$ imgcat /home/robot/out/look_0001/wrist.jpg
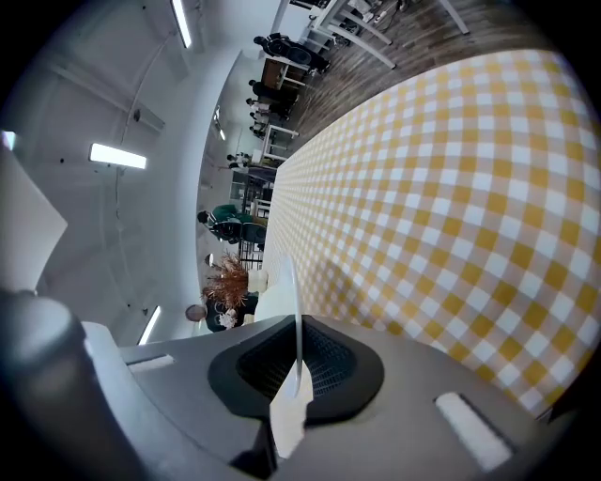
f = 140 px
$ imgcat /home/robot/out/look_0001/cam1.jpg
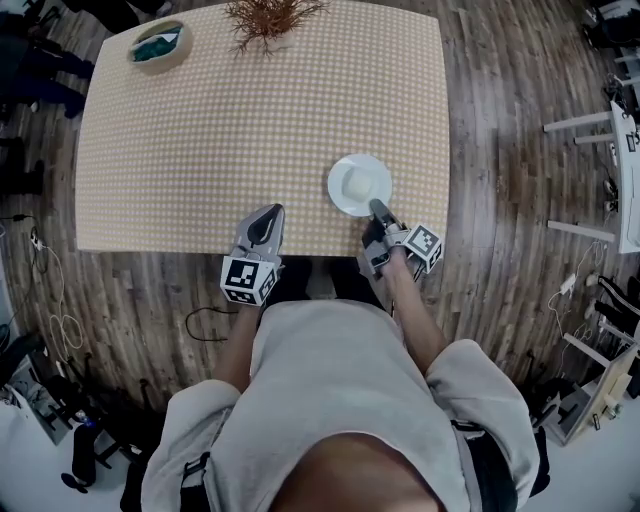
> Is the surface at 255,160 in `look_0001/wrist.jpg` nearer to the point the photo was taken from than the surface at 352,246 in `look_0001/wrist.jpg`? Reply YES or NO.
NO
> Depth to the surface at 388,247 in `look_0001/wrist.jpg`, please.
10.0 centimetres
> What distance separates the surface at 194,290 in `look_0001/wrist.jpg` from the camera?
321.4 centimetres
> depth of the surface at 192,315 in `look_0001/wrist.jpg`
130.7 centimetres
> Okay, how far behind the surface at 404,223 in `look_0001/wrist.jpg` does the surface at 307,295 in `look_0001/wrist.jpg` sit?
13.4 centimetres
